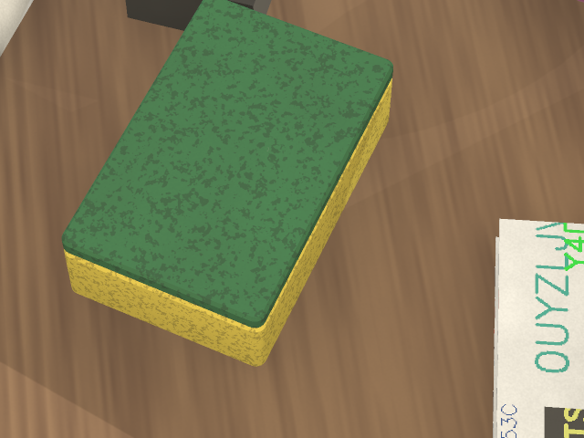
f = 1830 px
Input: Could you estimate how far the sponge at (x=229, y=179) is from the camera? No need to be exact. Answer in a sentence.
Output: The camera's distance to the sponge at (x=229, y=179) comes out to 558 millimeters.
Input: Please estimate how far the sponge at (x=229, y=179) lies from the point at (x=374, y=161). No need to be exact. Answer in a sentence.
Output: A string stretched from the sponge at (x=229, y=179) to the point at (x=374, y=161) would measure 63 millimeters.
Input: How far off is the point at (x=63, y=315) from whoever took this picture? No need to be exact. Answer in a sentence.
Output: Measured from the camera, the point at (x=63, y=315) is 571 millimeters away.
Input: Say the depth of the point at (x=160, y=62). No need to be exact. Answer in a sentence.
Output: From the viewpoint of this photo, the point at (x=160, y=62) is 621 millimeters away.
